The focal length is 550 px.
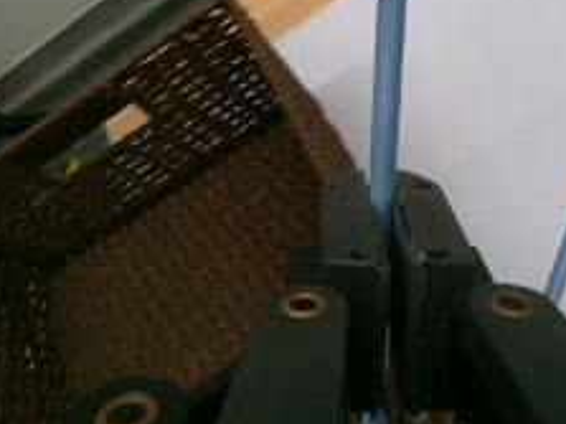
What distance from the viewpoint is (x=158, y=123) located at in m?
0.374

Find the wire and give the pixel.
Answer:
(389, 72)

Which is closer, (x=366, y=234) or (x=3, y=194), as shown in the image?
(x=366, y=234)

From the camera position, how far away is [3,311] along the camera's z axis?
396 mm

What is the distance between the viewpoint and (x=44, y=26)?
141.6cm

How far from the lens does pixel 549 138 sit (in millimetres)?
324

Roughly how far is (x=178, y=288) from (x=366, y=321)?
334 mm

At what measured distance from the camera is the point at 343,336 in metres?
0.067

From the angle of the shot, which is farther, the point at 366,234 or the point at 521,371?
the point at 366,234

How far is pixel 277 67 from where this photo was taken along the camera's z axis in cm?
29.5

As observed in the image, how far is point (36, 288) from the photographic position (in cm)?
43.5

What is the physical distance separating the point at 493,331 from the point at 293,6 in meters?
0.448

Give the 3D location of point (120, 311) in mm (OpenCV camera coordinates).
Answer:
(-118, 72, 416)

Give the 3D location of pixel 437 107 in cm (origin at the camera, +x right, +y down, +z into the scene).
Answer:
(10.5, -7.0, 36.3)

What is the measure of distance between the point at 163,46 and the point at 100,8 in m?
1.230

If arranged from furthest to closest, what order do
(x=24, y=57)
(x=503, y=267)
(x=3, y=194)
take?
1. (x=24, y=57)
2. (x=3, y=194)
3. (x=503, y=267)

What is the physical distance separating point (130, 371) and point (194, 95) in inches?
7.72

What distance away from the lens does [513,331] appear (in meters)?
0.065
